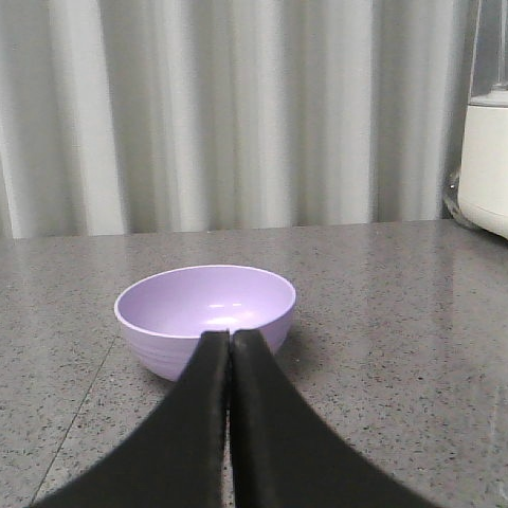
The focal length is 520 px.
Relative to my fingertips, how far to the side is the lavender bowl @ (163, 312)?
5.4 centimetres to the left
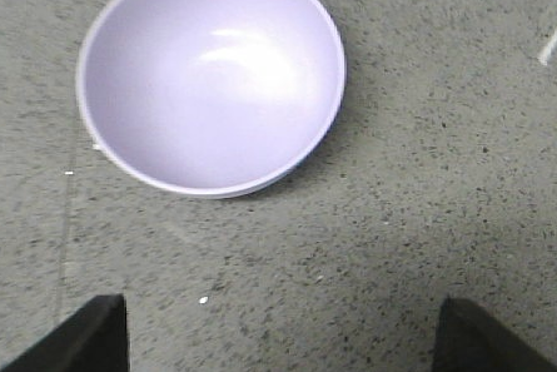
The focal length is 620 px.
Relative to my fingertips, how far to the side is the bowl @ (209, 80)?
4.2 centimetres to the left
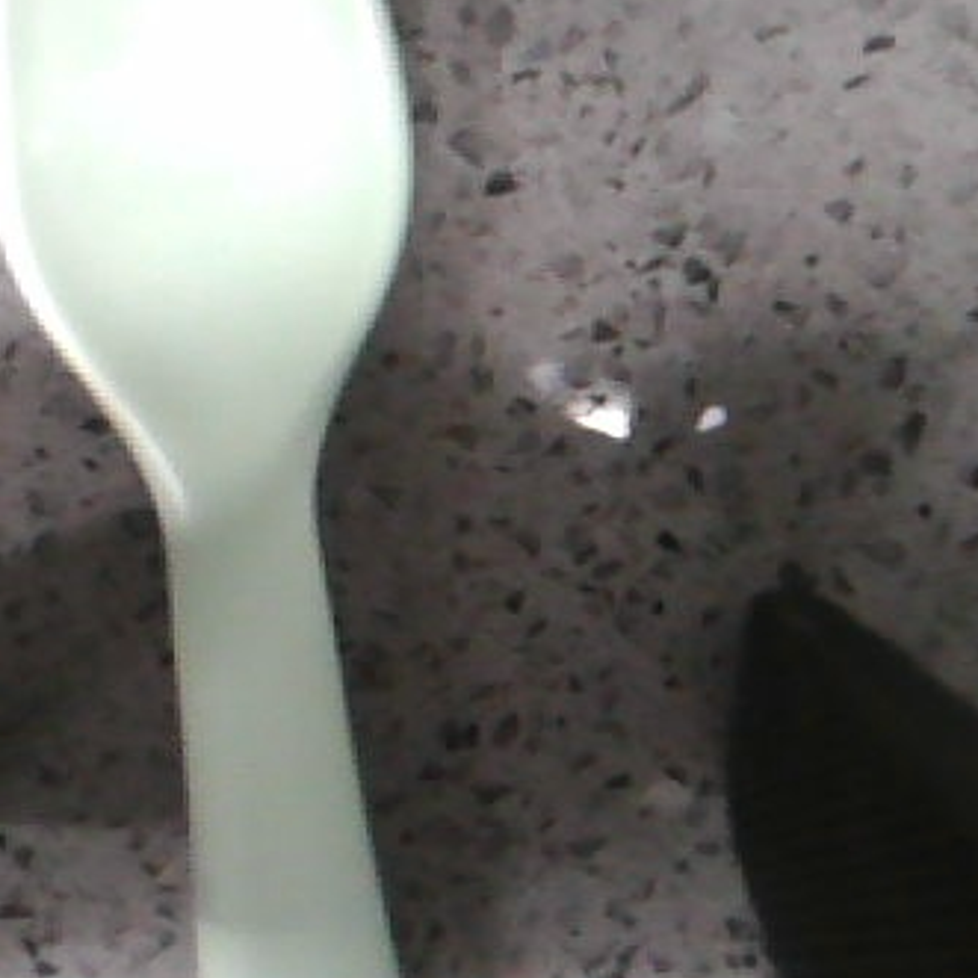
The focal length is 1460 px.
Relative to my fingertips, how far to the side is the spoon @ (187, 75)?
1.2 centimetres to the left
